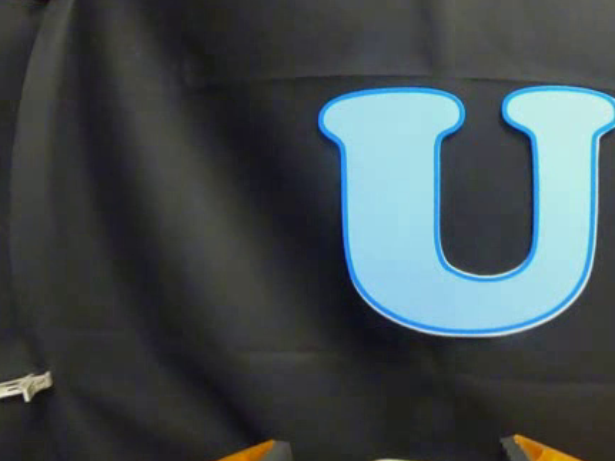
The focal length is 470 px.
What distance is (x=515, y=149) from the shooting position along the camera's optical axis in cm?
44.2

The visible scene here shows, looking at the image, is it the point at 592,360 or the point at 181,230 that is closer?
the point at 592,360

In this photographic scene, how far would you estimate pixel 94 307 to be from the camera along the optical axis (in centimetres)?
64.0

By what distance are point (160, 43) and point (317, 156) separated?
1.054ft

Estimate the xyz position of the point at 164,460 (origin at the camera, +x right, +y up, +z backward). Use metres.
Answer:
(-0.254, -0.419, -0.642)

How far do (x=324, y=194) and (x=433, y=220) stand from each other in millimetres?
129

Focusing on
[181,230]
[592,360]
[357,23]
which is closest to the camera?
[592,360]

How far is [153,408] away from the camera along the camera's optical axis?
0.633 meters

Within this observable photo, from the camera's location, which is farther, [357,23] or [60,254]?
[60,254]

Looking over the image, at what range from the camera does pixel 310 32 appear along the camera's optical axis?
0.513 metres

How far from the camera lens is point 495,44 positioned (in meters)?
0.438

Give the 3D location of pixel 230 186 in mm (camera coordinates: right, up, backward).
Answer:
(-98, 63, -566)

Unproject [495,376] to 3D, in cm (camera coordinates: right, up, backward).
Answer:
(20.8, -18.7, -45.7)

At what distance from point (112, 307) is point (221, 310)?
0.196 m

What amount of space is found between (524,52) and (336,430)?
56.7 centimetres

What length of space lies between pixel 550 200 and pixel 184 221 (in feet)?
1.452

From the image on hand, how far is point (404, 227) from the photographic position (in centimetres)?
49.0

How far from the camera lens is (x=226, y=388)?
586 millimetres

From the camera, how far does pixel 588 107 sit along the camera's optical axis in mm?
404

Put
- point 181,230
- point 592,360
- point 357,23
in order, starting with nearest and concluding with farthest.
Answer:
point 592,360 → point 357,23 → point 181,230

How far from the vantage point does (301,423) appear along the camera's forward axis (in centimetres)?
55.1

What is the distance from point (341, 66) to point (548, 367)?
1.507ft

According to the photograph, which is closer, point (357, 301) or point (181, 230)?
point (357, 301)
